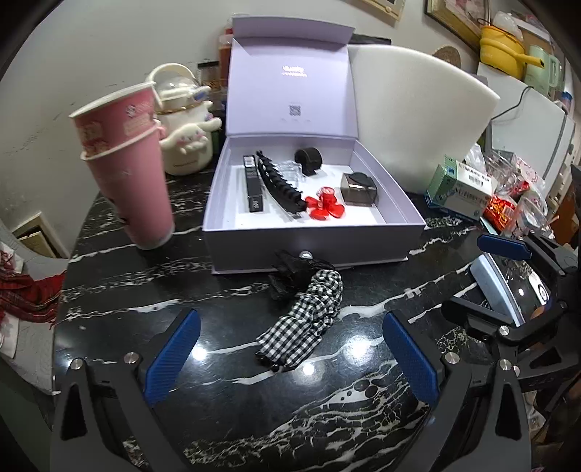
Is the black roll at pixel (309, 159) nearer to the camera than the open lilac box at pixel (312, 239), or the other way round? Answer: the open lilac box
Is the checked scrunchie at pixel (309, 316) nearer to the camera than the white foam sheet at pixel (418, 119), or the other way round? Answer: the checked scrunchie
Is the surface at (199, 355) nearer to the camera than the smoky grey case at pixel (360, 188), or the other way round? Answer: the surface at (199, 355)
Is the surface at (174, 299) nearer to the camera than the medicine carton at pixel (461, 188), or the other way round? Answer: the surface at (174, 299)
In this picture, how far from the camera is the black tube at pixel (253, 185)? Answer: around 274 mm
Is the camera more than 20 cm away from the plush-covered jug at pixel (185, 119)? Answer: yes
